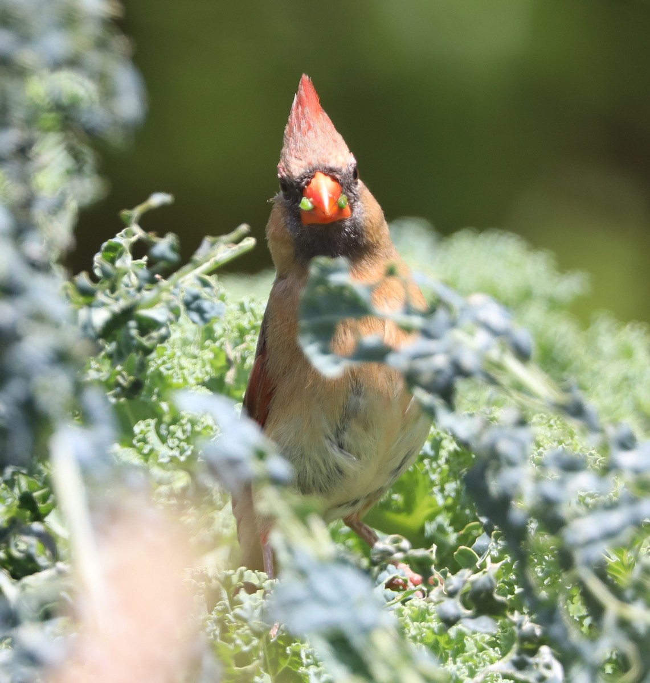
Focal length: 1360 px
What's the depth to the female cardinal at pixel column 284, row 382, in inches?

19.6

